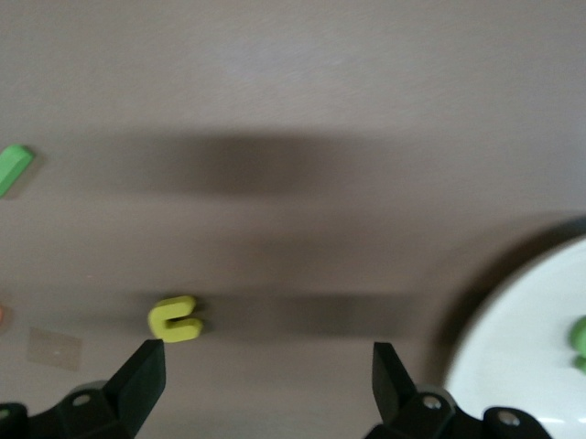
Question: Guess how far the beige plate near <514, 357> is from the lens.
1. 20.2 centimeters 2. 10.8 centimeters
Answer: 1. 20.2 centimeters

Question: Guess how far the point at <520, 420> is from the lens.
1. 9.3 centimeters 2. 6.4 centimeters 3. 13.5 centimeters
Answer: 1. 9.3 centimeters

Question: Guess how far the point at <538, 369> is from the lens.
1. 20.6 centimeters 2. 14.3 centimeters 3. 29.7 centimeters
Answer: 1. 20.6 centimeters

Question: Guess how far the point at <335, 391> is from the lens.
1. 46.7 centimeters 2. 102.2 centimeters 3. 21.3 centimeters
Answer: 3. 21.3 centimeters

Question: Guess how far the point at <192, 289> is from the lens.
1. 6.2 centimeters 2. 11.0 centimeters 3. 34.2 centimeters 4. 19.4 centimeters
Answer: 4. 19.4 centimeters

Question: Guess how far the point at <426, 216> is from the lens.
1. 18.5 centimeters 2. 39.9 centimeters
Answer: 1. 18.5 centimeters

